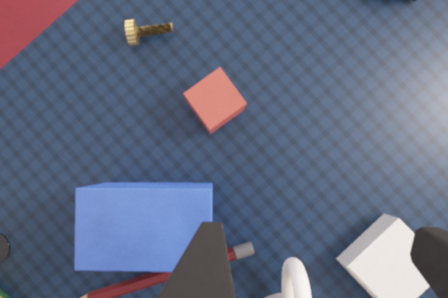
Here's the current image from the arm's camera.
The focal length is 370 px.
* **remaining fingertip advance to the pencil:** 12.8 centimeters
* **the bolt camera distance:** 27.8 centimeters
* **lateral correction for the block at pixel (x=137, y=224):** 7.4 centimeters left
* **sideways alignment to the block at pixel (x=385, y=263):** 9.0 centimeters right
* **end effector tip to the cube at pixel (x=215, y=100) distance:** 15.3 centimeters
